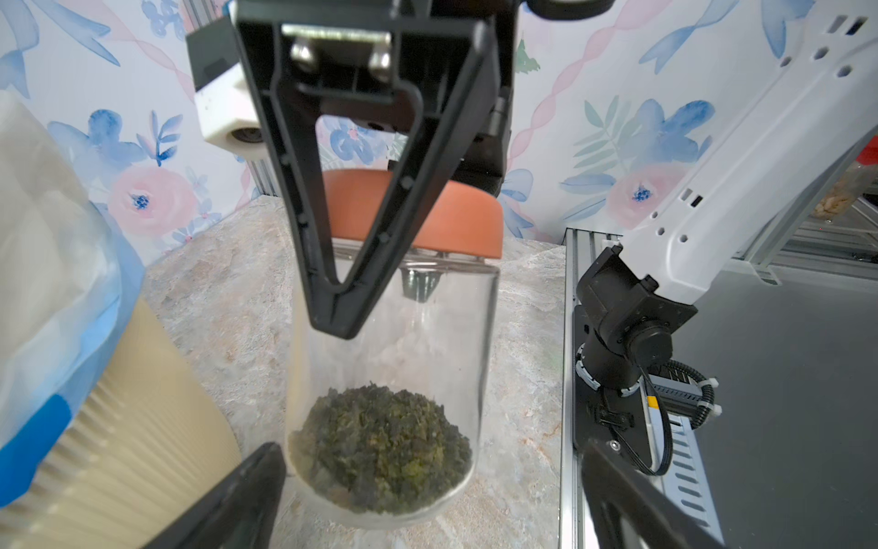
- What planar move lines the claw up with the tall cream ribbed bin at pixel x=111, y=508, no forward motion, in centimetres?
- Left by 14.2 cm, down by 5.7 cm.
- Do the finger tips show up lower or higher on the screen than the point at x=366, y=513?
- Higher.
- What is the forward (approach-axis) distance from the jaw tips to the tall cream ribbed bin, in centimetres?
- 1.6 cm.
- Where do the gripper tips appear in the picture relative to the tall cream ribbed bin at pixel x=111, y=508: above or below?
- Above.
